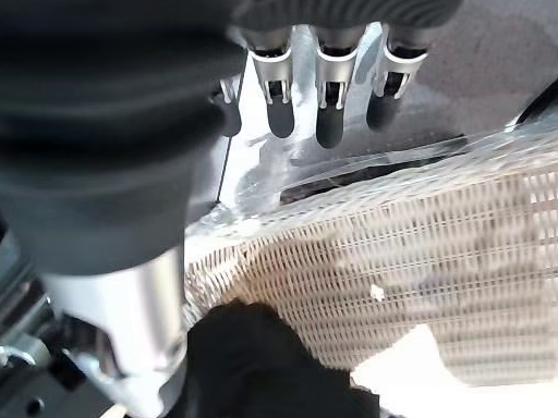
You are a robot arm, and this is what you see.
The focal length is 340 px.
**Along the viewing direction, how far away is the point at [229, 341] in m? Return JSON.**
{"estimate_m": 0.229}

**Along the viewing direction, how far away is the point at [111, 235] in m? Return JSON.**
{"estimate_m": 0.066}

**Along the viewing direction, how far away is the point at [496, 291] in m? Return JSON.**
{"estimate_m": 0.291}

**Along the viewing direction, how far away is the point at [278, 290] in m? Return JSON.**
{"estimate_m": 0.336}

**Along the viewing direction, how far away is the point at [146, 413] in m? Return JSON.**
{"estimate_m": 0.104}

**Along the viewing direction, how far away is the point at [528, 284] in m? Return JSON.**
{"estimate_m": 0.283}

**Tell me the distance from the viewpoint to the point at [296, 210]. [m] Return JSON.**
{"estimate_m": 0.294}

